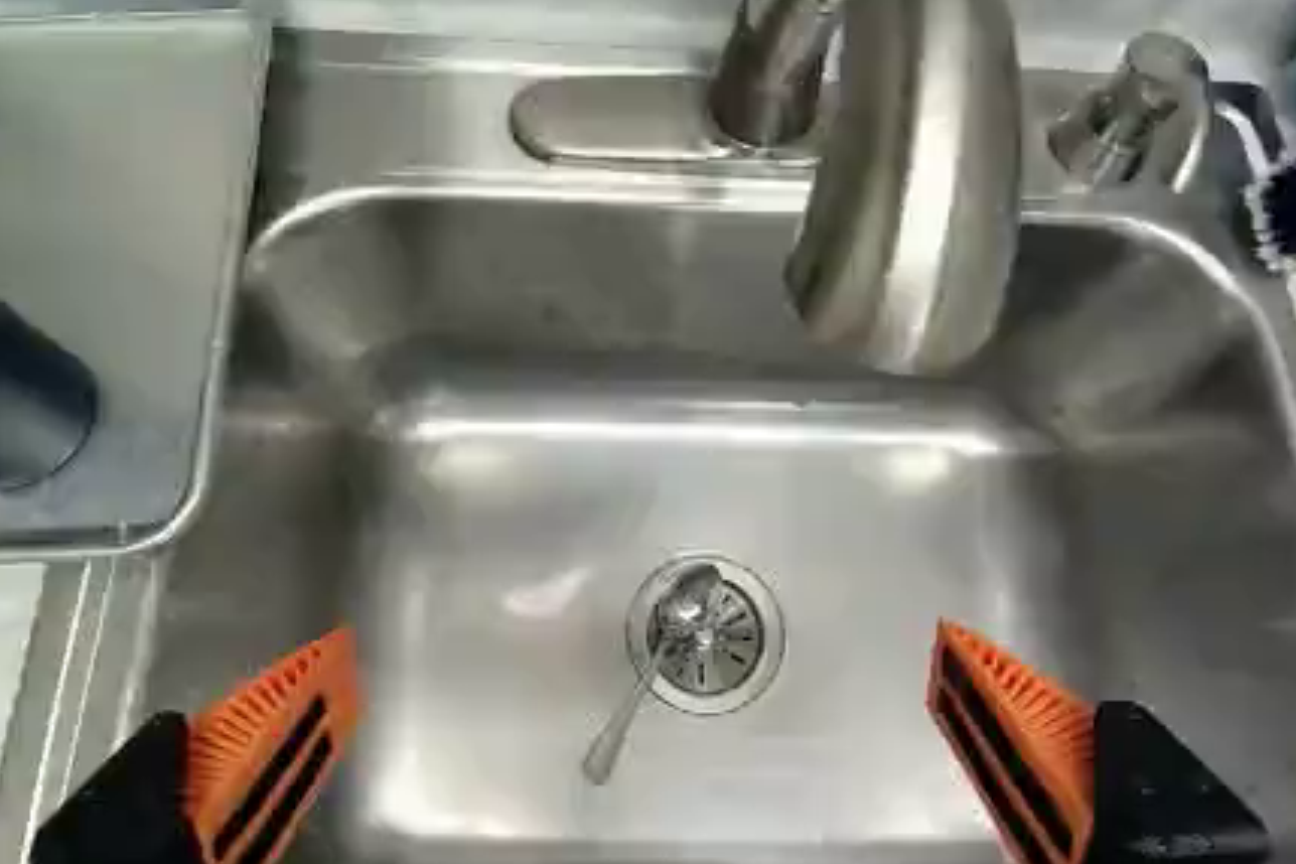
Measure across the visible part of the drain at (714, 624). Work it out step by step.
Real size ≈ 10.9 cm
Endpoints: (652, 687), (759, 580)
Apparent size = √((759 - 652)² + (687 - 580)²) = 151 px
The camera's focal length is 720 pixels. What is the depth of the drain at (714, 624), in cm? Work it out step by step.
Depth = focal length · real size / apparent size = 720 · 10.9 / 151 = 52.0 cm
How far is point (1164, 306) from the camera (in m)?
0.405
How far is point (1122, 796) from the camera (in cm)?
11.5
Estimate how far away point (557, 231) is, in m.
0.398
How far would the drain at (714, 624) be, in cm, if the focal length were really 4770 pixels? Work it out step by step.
Depth = focal length · real size / apparent size = 4770 · 10.9 / 151 = 344.3 cm
